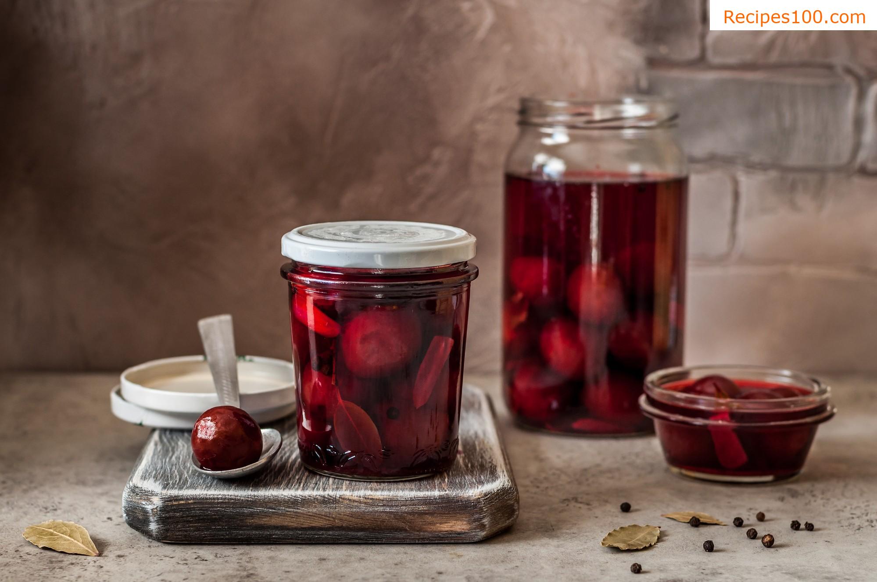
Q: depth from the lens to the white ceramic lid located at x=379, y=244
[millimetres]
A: Approximately 599 millimetres
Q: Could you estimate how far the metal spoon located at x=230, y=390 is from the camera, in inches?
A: Approximately 27.0 inches
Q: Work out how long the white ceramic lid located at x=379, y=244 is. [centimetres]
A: Approximately 8.1 centimetres
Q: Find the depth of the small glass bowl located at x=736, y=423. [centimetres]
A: Approximately 66.1 centimetres
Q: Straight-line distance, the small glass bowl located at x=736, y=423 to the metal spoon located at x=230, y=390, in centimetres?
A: Approximately 23.5 centimetres
